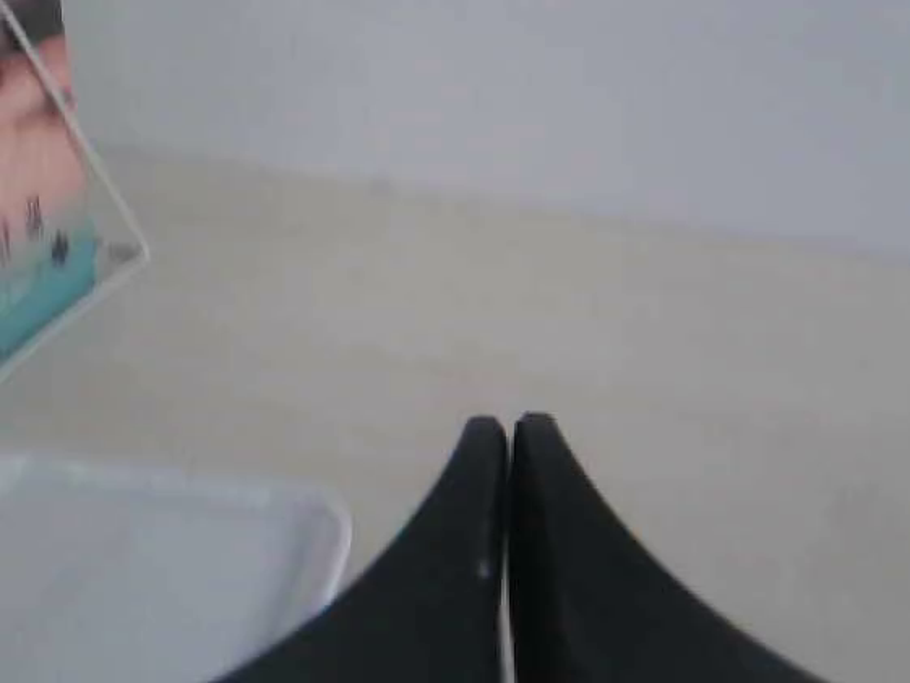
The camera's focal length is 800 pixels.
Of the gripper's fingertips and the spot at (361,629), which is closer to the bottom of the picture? The spot at (361,629) is nearer the bottom of the picture than the gripper's fingertips.
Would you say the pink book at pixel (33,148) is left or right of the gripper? My answer: left.
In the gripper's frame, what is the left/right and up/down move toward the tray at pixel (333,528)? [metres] You'd move 0.081 metres left and 0.171 metres down.
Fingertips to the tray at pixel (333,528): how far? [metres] Roughly 0.277 metres.
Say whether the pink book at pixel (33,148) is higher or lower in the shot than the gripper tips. The pink book at pixel (33,148) is higher in the shot.
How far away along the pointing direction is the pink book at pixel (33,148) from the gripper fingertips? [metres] 0.353 metres more.
